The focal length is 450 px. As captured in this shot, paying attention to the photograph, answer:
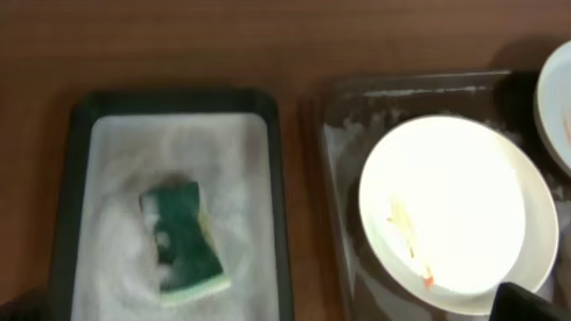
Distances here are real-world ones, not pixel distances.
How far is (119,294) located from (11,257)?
102mm

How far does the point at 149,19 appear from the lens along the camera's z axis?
490 millimetres

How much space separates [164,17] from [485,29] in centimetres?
37.6

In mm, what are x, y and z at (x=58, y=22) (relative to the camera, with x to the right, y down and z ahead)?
(-251, -152, 478)

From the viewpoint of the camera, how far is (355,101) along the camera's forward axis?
469 mm

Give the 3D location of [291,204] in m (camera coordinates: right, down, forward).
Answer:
(0.006, 0.041, 0.419)

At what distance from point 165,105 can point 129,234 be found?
12.7 centimetres

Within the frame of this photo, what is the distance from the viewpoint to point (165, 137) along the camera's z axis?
43.1cm

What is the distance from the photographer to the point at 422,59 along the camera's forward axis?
50.3 centimetres

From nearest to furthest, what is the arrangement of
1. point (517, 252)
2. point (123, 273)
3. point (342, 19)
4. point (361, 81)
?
point (123, 273), point (517, 252), point (361, 81), point (342, 19)

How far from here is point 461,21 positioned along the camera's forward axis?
532 mm

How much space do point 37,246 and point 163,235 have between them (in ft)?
0.389

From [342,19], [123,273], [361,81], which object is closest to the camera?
[123,273]

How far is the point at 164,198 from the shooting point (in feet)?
1.221

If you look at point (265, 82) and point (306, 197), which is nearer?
point (306, 197)

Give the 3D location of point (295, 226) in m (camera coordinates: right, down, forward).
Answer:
(0.009, 0.060, 0.412)

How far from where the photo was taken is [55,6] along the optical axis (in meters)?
0.486

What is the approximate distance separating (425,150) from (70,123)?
0.339 meters

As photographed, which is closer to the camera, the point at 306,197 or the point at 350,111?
the point at 306,197

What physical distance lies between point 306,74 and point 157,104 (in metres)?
0.161

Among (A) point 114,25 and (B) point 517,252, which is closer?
(B) point 517,252

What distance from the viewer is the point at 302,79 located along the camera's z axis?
0.477 meters

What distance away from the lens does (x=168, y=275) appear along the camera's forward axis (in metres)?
0.353
